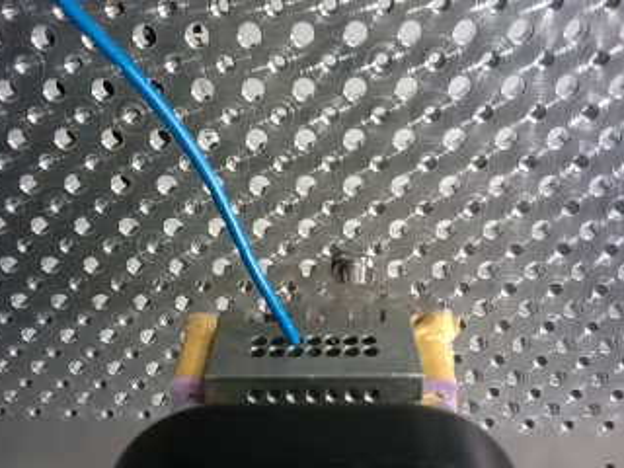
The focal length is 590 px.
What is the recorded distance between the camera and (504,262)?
28.5cm

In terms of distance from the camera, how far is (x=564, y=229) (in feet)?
0.907

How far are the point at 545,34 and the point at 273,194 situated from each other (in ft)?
0.433

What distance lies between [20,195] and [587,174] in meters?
0.263

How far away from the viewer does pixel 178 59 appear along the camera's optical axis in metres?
0.252

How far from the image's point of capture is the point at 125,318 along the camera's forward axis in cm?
31.2

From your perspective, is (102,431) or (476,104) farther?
(102,431)

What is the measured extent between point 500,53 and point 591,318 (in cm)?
14.3

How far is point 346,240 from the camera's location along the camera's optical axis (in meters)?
0.284

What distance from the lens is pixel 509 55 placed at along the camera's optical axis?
24.4 centimetres

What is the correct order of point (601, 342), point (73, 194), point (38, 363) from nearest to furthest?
point (73, 194), point (601, 342), point (38, 363)

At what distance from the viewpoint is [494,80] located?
0.248 meters

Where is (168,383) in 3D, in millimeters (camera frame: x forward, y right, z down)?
(326, -80, 83)

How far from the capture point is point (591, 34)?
0.784ft

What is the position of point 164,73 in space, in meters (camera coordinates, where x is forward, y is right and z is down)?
(0.254, -0.063, -0.069)

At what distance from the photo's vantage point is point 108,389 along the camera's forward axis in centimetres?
33.0

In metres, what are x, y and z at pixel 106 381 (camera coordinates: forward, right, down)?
(0.329, -0.116, 0.083)

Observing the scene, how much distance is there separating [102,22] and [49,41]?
2.5 cm

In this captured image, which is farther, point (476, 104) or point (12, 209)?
point (12, 209)

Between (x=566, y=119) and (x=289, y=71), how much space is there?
4.73 inches

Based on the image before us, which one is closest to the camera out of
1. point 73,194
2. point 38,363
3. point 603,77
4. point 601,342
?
point 603,77

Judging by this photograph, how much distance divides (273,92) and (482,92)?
89 mm

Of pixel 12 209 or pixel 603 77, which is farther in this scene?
pixel 12 209
